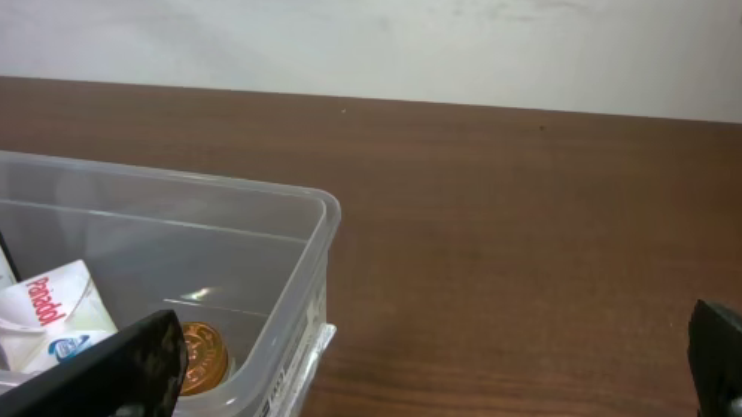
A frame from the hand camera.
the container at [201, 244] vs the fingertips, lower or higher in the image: higher
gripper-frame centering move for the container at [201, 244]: left 5.1 in; down 3.7 in
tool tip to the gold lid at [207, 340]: 7.1 in
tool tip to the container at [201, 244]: 9.0 in
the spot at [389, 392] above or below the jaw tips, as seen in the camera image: below
